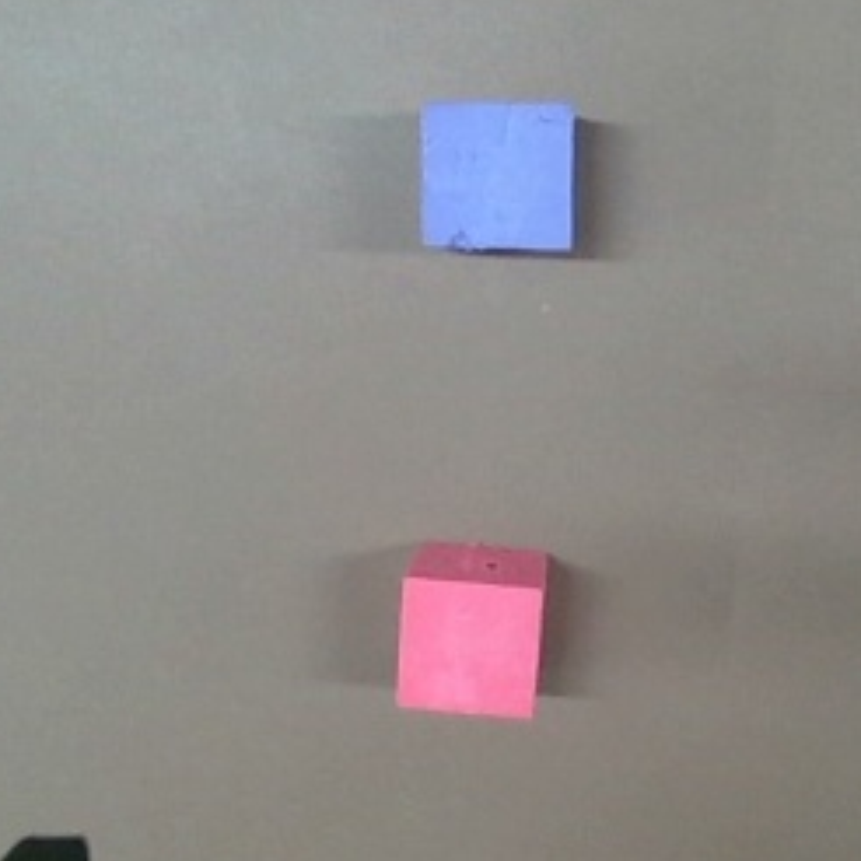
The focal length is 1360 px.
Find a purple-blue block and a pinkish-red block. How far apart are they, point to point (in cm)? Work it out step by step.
Purple-blue block: at (502, 187), depth ≈ 55.2 cm
Pinkish-red block: at (474, 624), depth ≈ 58.1 cm
Difference in the image plane ≈ 18.3 cm
Depth difference = 58.1 - 55.2 = 2.9 cm
Straight-line distance = sqrt(difference in the image plane^2 + depth difference^2) = sqrt(18.3^2 + 2.9^2) = 18.5 cm
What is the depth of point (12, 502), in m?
0.632
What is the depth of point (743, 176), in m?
0.607
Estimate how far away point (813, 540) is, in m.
0.633
